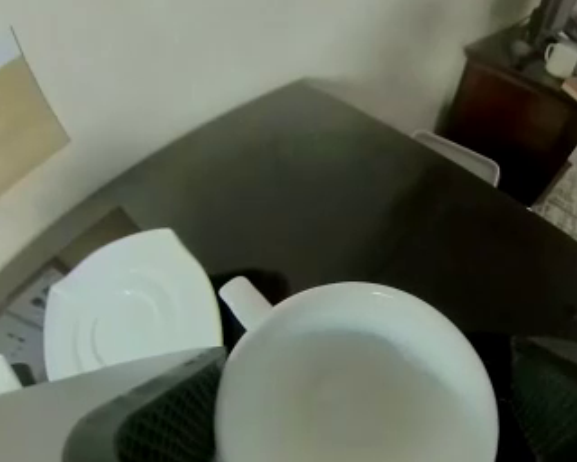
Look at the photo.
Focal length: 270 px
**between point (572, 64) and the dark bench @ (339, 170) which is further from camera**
point (572, 64)

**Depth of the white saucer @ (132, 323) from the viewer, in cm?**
19cm

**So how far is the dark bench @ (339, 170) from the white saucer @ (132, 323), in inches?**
8in

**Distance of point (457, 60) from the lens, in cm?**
66cm

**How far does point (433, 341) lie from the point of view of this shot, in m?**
0.09m

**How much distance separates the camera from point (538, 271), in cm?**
17cm

